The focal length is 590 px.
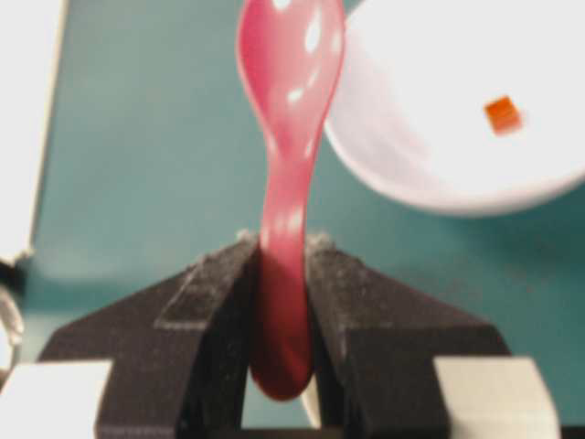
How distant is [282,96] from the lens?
0.573 feet

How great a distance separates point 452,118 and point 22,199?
12.88 inches

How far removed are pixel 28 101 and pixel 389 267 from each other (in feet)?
1.214

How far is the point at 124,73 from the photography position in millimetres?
492

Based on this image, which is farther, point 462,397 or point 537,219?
point 537,219

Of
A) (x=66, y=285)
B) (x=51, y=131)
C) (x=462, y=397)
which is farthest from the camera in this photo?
(x=51, y=131)

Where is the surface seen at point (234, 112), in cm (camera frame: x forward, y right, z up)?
(41.9, -3.8, 8.1)

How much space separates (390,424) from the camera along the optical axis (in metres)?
0.067

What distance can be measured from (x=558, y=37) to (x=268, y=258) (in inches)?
8.99

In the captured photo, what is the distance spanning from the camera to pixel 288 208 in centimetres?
16.1

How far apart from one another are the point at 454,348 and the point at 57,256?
1.281 ft

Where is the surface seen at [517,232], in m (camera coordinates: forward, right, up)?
(0.302, 0.116, -0.002)

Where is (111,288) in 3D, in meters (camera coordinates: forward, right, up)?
(0.388, -0.115, -0.039)

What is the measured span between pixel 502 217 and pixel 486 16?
0.111m

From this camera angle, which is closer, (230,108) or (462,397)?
(462,397)

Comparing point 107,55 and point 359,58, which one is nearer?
point 359,58

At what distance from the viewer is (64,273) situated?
1.350ft

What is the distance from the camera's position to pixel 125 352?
0.257 ft

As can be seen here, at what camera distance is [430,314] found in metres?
0.090

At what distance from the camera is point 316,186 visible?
14.28 inches

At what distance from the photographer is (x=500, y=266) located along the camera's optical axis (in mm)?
297

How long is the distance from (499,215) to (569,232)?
0.034 metres

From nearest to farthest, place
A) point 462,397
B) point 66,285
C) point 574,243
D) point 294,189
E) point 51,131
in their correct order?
point 462,397, point 294,189, point 574,243, point 66,285, point 51,131
